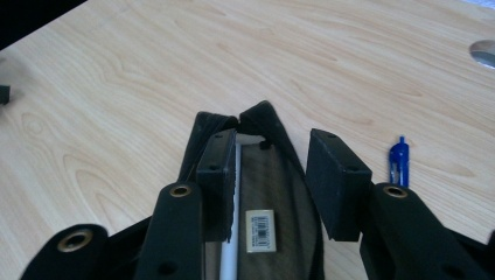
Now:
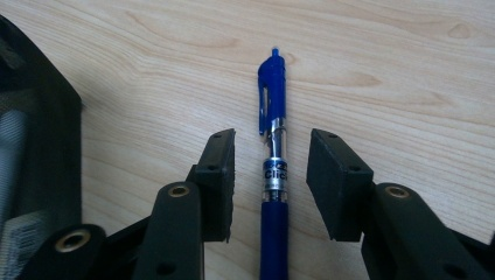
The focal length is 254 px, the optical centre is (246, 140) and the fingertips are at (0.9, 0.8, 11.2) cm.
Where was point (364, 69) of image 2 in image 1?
[463, 163]
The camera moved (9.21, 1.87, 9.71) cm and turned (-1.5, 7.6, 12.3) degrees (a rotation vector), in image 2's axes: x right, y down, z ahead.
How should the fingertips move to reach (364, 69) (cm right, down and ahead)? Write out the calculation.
Same point in image 1: (463, 163)
Lens distortion: small
Corrected for the turn = (463, 163) rotated by (1.5, -7.6, -12.3) degrees = (410, 116)
Shift in y = 116 - 69 = 47 px
Pixels from centre = 116 - 140 = -24 px
Depth = (focal length * move down - pixels from centre * move ahead) / shift = (254 * 1.87 - (-24) * 9.71) / 47 = (474.98 - (-233.04)) / 47 = 708.02 / 47 = 15.1 cm
Right of the camera = (x - centre x) * depth / focal length = (364 - 246) * 15.1 / 254 = 7.0 cm
Down from the camera = (y - centre y) * depth / focal length = (69 - 140) * 15.1 / 254 = -4.2 cm
From the fingertips = (right, down, depth) - fingertips = (7.0, -4.2, 15.1) - (0.9, 0.8, 11.2) = (6.1, -5.0, 3.9) cm
Between the fingers? no
